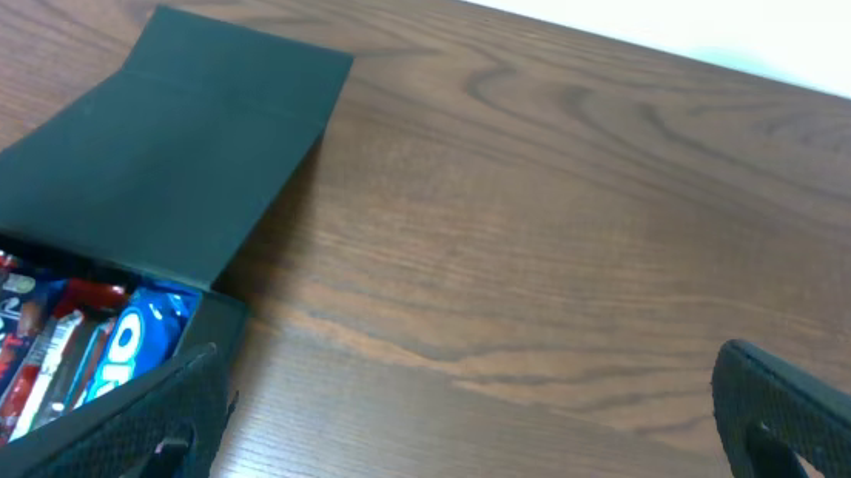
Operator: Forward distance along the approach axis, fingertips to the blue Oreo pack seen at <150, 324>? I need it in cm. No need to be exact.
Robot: 18 cm.
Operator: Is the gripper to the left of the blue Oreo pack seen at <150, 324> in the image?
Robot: No.
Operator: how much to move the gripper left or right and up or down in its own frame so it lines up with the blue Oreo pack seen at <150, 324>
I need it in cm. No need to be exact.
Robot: Left by 20 cm and down by 13 cm.
